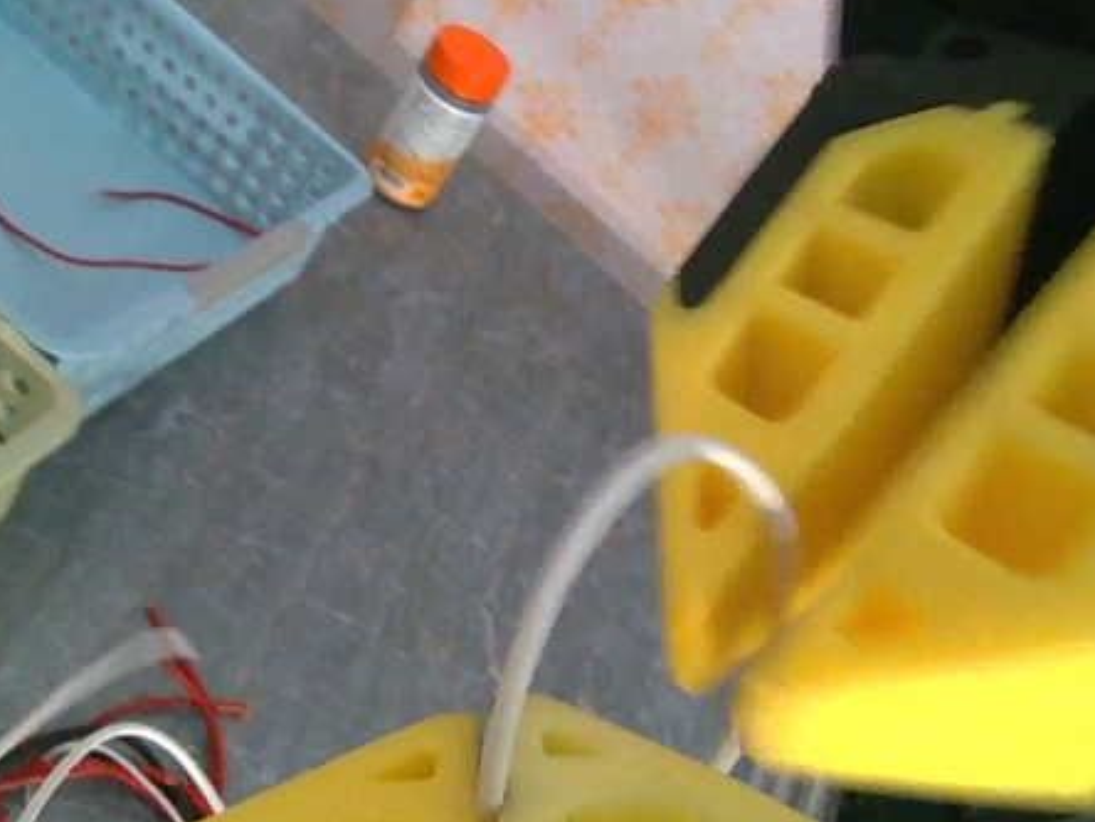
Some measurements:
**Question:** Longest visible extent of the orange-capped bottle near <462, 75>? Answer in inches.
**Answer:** Roughly 4.6 in.

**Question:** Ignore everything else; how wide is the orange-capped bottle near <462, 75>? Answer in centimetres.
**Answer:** Best guess: 4.7 cm.

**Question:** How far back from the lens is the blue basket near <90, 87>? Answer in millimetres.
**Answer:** Around 539 mm.

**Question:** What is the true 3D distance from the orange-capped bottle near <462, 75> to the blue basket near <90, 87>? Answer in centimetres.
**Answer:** The distance is about 21.0 cm.

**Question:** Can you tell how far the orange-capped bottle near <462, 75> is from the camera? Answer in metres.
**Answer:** That's 0.568 m.

